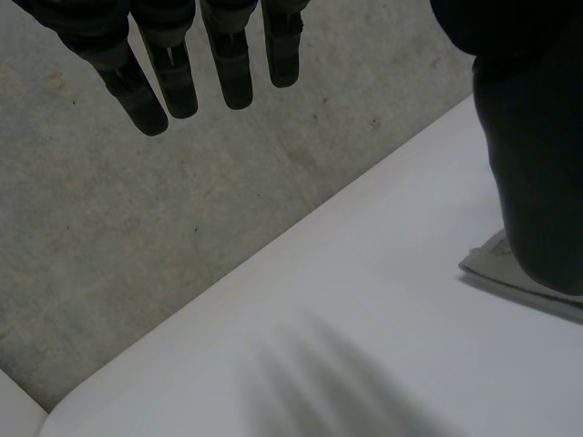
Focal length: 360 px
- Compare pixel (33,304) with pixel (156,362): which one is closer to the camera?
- pixel (156,362)
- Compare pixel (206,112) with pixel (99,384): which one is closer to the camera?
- pixel (99,384)
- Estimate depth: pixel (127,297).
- 60.5 cm
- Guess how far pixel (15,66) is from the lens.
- 52.4 cm
